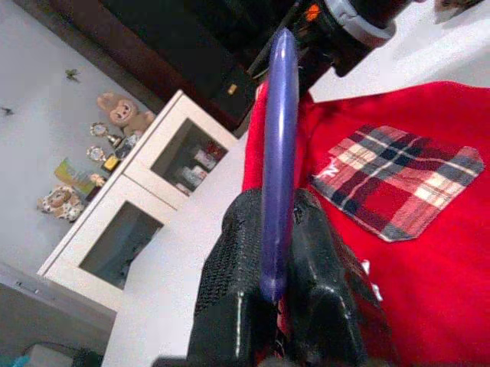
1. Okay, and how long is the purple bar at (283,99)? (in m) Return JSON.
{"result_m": 0.052}
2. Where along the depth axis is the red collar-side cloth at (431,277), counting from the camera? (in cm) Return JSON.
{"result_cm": 18.0}
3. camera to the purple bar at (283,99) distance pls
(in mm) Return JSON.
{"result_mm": 57}
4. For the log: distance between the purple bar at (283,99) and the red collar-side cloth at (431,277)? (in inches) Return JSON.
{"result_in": 6.8}
